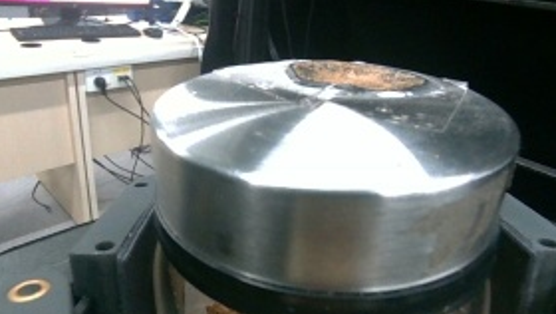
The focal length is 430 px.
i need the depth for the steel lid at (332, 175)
Depth: 2.1 in.
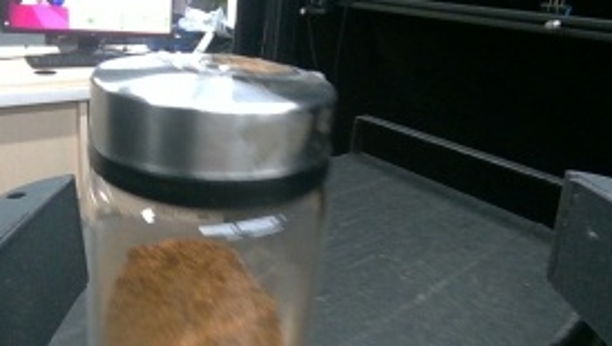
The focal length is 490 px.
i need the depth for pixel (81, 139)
Depth: 59.8 in.
